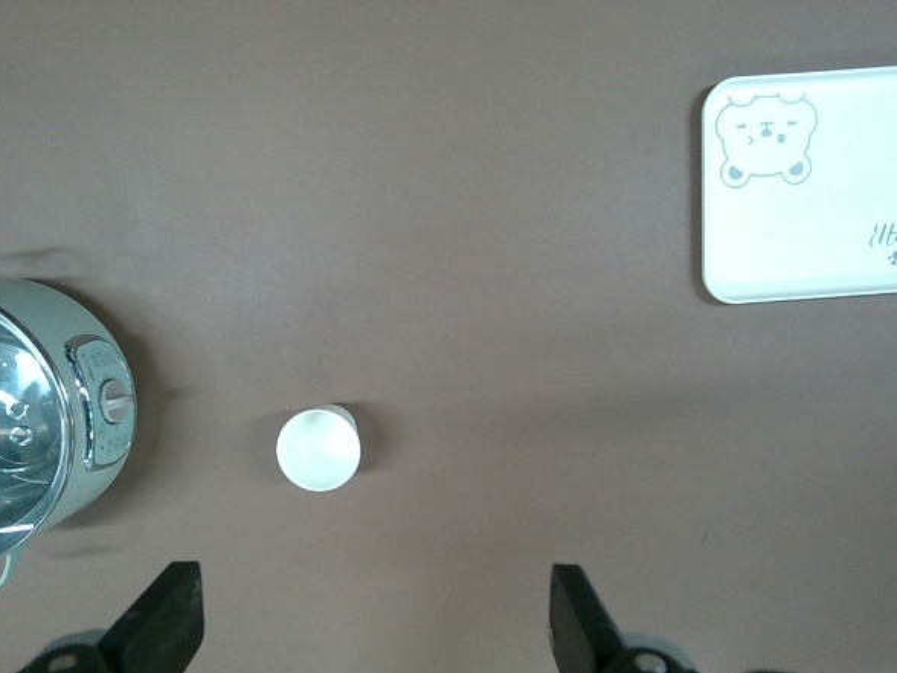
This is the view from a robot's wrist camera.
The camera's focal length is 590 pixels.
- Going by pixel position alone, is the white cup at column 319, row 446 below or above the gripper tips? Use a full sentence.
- In the photo, the white cup at column 319, row 446 is above the gripper tips.
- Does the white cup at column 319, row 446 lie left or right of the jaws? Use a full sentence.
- The side of the gripper that the white cup at column 319, row 446 is on is the left.
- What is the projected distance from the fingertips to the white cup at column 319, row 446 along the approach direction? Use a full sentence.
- Moving straight along its axis, the tool tip reaches the level of the white cup at column 319, row 446 after 15.0 in.
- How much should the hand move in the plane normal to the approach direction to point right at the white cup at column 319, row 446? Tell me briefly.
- Go 3.0 in left and 1.5 in down.
